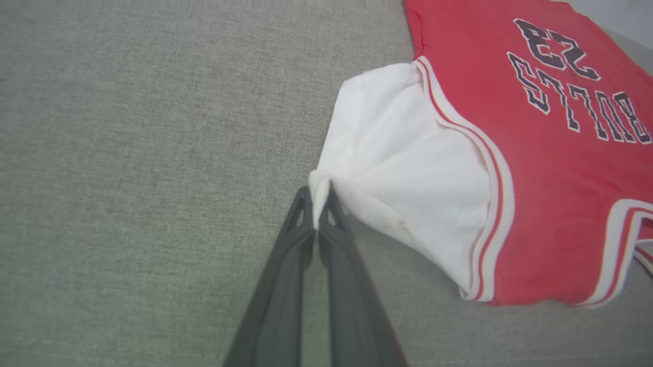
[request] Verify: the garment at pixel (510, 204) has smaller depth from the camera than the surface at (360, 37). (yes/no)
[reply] yes
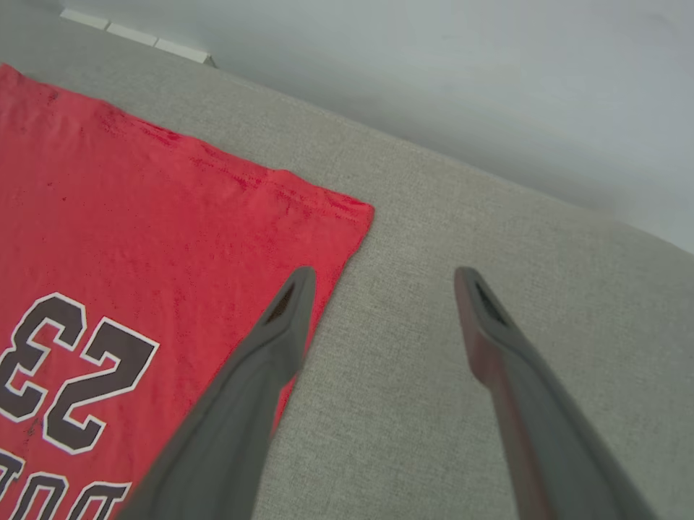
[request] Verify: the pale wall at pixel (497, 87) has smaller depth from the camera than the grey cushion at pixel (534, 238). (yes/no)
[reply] no
